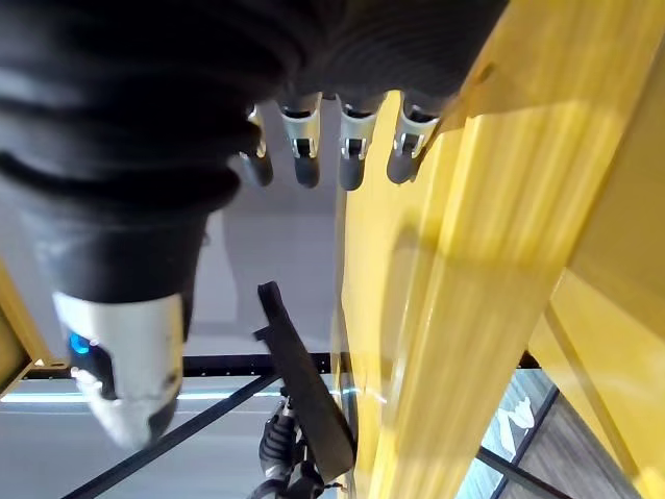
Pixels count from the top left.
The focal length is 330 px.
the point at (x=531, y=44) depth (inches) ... 4
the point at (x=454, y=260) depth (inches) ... 5
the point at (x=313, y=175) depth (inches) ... 7
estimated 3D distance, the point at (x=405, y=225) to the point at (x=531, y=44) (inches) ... 3
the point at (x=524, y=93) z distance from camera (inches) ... 4
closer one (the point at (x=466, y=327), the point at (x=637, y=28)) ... point at (x=637, y=28)
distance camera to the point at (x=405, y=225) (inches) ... 7
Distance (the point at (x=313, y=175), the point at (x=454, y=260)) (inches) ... 3
